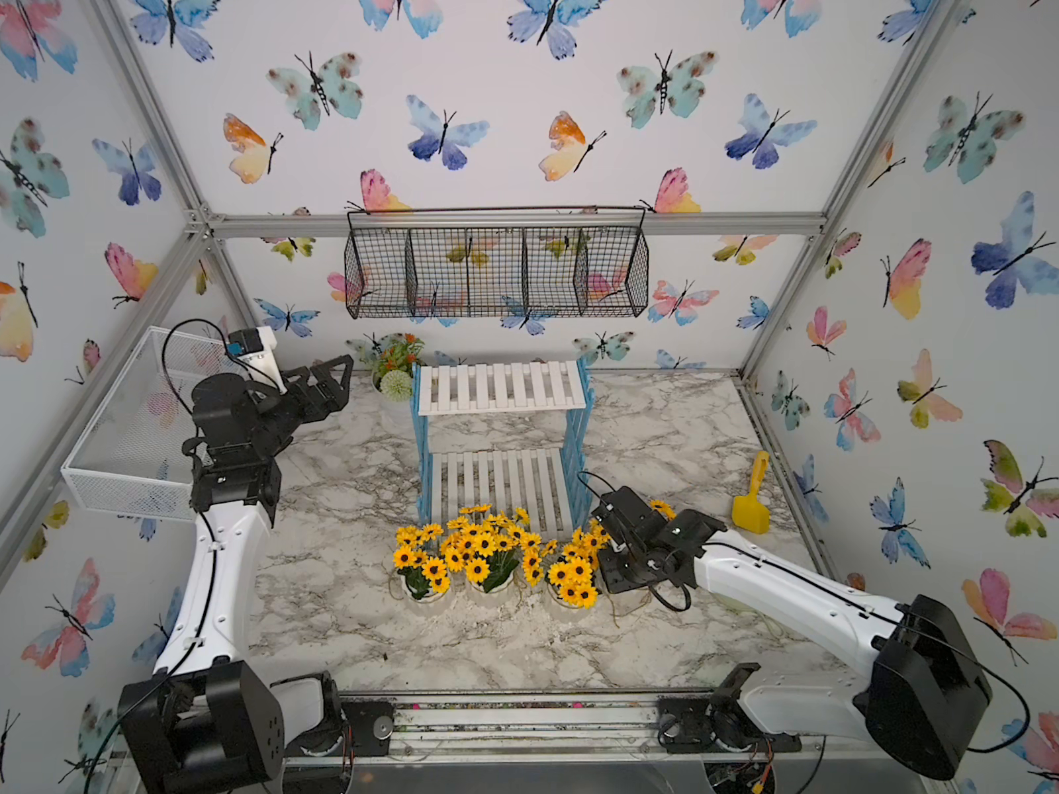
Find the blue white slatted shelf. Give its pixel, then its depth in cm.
(513, 438), 111.4 cm
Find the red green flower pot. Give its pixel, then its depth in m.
(392, 379), 0.993 m
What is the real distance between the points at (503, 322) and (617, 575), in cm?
64.2
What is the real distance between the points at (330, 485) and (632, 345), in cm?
77.0
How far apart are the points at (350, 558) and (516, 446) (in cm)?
41.3
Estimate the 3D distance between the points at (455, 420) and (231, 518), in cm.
67.0
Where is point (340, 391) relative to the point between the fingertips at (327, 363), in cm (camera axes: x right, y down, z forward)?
3.5, 4.5, -5.5
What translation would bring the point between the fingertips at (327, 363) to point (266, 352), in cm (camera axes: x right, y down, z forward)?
-4.8, -0.3, -10.0
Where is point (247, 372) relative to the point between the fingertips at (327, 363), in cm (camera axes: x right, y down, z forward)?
-6.6, 2.4, -11.4
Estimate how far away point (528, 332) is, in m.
1.187
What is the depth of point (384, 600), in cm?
88.3
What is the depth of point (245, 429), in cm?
57.3
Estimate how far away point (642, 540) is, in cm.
63.7
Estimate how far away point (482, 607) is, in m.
0.877
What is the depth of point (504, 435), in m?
1.116
